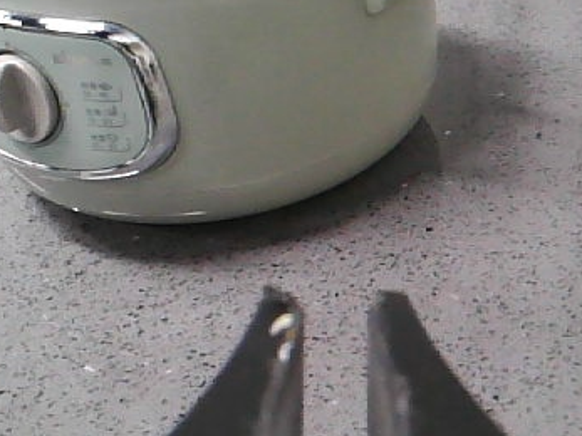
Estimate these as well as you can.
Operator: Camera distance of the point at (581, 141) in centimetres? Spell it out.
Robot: forty-two centimetres
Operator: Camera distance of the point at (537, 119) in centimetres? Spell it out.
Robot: forty-four centimetres
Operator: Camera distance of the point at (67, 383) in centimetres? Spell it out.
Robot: thirty-three centimetres
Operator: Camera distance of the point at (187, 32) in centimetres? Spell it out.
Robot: thirty-two centimetres
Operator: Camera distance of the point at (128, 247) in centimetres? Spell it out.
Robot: thirty-nine centimetres
